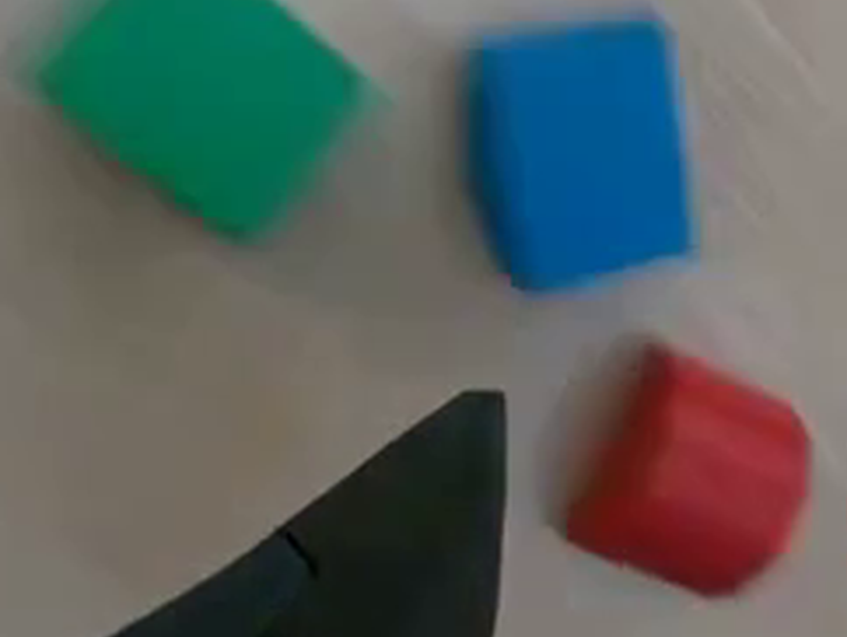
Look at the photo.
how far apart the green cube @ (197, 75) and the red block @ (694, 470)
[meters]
Roughly 0.098m.
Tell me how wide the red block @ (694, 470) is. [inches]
Looks like 1.4in.
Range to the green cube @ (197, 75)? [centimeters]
15.4cm or so.
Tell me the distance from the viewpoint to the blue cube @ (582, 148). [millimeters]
172mm.
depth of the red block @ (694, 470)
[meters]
About 0.184m from the camera.
